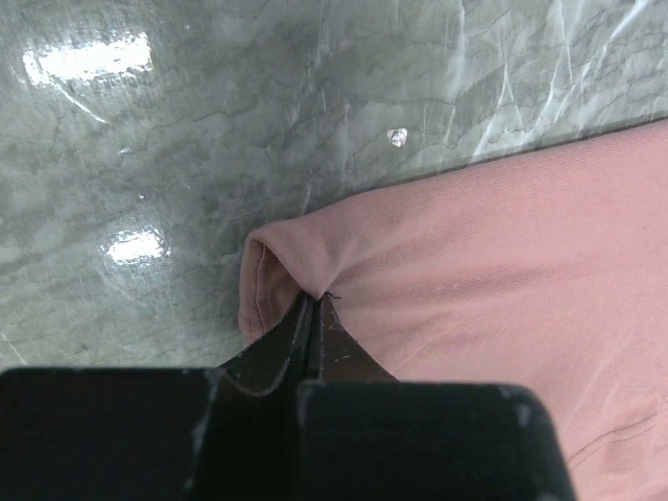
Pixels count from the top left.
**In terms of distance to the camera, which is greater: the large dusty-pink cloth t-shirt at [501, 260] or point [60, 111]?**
The large dusty-pink cloth t-shirt at [501, 260].

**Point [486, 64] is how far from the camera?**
13.4cm.

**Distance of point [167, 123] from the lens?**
11.7cm.

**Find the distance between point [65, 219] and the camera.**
12.1cm.

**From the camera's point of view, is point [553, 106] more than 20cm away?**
No.

